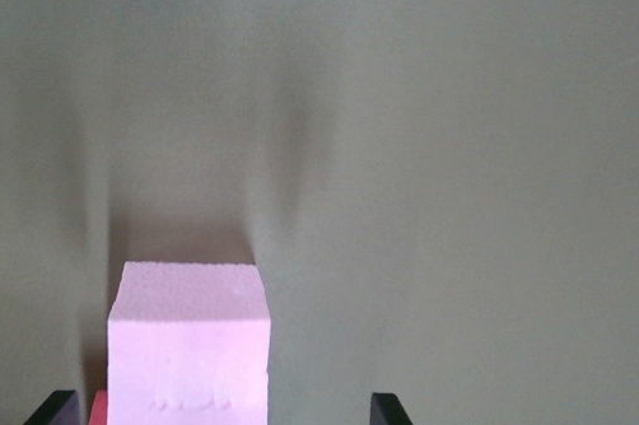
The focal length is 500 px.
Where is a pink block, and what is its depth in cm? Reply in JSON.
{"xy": [189, 323], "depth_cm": 16.5}
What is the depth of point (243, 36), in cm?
20.3
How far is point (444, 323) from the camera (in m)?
0.255
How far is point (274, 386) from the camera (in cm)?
25.1
